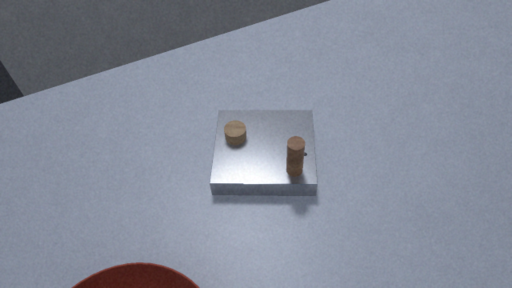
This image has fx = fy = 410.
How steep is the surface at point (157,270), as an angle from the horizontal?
86 degrees.

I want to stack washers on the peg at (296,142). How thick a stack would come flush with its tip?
4 centimeters.

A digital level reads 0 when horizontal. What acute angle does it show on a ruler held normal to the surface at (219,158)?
90 degrees.

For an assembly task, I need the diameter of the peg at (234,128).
2 centimeters.

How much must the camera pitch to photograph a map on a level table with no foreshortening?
39 degrees.

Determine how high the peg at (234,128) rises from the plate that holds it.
1 centimeter.

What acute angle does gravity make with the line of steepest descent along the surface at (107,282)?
10 degrees.

